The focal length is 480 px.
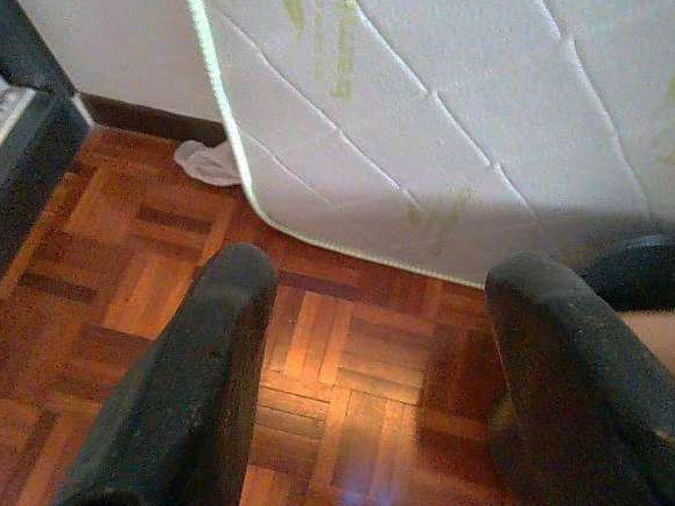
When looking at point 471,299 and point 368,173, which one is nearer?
point 368,173

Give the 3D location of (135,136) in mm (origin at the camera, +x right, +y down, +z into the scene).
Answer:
(-358, -205, 840)

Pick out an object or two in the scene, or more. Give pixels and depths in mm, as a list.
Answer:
- small crumpled white scrap (206, 163): 790 mm

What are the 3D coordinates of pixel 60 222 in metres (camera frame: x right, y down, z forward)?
(-0.449, -0.050, 0.769)

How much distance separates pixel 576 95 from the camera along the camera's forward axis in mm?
359

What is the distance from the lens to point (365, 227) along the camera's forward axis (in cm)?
65.3

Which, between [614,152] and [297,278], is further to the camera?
[297,278]

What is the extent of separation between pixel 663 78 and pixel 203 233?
62.8 centimetres

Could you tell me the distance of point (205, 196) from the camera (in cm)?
78.8

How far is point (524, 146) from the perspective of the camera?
42.3cm

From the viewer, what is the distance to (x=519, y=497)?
0.60 metres

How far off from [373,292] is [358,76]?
1.267ft

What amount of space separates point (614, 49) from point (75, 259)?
748 millimetres

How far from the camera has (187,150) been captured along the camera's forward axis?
0.81m

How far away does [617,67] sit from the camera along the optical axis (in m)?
0.33

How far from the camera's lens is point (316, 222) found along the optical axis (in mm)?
675

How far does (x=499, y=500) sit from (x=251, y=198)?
0.52 metres

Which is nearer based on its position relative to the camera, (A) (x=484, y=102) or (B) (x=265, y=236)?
(A) (x=484, y=102)
